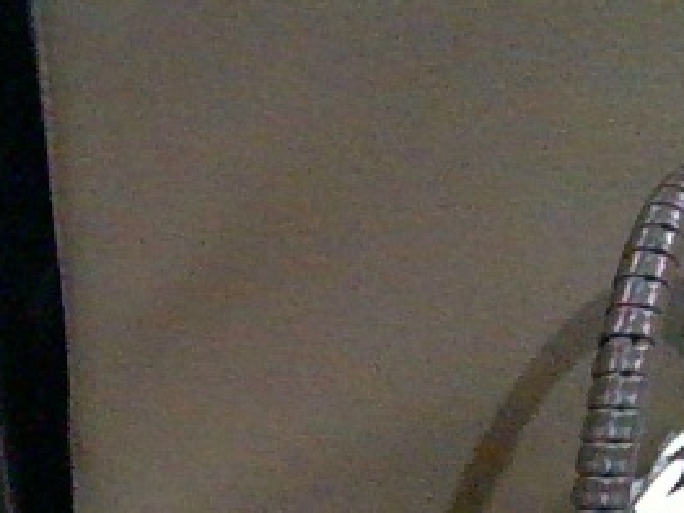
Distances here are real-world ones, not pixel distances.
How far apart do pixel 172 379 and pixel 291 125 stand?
0.299 ft

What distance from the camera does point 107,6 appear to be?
265 millimetres

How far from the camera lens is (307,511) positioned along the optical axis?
33.9 cm

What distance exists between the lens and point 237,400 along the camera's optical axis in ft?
1.05

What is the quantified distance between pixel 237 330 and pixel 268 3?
98mm

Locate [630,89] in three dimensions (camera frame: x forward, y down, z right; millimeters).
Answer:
(282, -42, 73)

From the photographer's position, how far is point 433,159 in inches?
11.28

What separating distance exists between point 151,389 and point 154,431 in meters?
0.02

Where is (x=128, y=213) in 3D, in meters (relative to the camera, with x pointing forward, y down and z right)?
(0.293, -0.012, -0.062)

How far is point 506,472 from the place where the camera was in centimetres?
33.2

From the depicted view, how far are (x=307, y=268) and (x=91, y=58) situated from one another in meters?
0.08

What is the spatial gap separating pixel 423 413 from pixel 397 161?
8.3 centimetres

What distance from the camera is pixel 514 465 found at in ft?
1.08

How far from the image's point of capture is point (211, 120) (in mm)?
279

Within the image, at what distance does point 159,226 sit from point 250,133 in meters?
0.04

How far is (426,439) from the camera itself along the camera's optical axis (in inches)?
12.86

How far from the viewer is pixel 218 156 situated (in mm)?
284

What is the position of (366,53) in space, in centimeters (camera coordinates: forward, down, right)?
(27.3, -5.2, 0.5)
